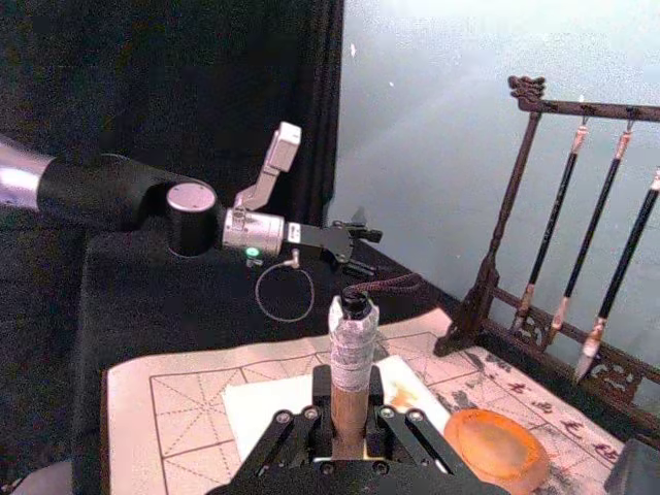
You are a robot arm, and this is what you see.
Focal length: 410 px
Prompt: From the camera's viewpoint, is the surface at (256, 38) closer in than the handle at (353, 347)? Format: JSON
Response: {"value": false}

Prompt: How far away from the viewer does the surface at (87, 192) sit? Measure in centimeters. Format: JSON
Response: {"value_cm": 48.3}

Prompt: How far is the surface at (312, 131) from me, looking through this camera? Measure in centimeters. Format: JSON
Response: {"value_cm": 109.4}

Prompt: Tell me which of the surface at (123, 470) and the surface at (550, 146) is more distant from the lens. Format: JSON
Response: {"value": "surface at (550, 146)"}

